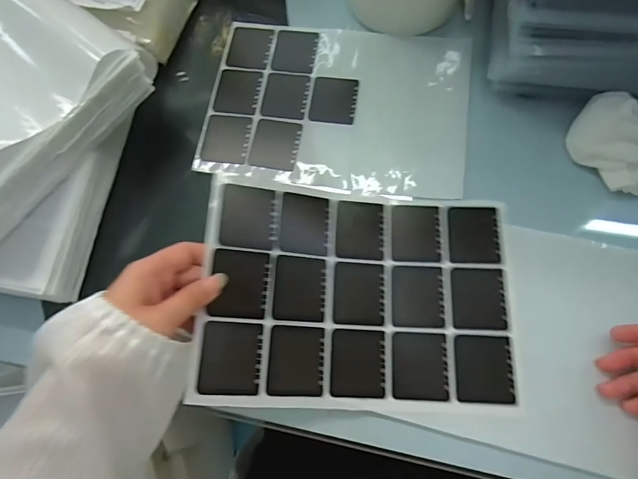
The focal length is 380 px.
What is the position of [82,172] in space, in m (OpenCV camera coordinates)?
(-0.218, -0.062, 0.350)

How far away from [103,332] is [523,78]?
417 millimetres

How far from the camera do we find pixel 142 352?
0.246 m

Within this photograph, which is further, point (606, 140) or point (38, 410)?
point (606, 140)

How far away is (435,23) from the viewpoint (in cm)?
43.4

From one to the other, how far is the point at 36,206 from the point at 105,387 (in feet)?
0.651

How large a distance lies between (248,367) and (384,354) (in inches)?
4.54

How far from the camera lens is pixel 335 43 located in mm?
429

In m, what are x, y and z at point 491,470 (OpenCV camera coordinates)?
(0.134, 0.179, 0.295)

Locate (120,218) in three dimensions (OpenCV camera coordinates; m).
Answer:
(-0.211, -0.022, 0.404)

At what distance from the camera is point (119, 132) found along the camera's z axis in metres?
0.380

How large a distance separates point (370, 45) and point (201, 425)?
0.582 meters

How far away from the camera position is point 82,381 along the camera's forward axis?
0.749 ft

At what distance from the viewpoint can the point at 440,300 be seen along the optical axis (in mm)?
339

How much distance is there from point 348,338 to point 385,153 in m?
0.189

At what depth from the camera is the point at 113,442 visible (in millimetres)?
243

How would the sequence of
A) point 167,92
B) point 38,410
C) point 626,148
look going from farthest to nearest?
point 167,92, point 626,148, point 38,410

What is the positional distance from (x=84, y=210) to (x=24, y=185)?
50mm

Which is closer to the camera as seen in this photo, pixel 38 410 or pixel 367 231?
pixel 38 410

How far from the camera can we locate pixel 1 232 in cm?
32.6

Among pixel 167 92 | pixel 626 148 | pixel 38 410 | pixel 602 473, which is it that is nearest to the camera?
pixel 38 410

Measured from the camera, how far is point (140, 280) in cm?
26.5

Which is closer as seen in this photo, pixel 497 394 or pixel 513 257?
pixel 497 394
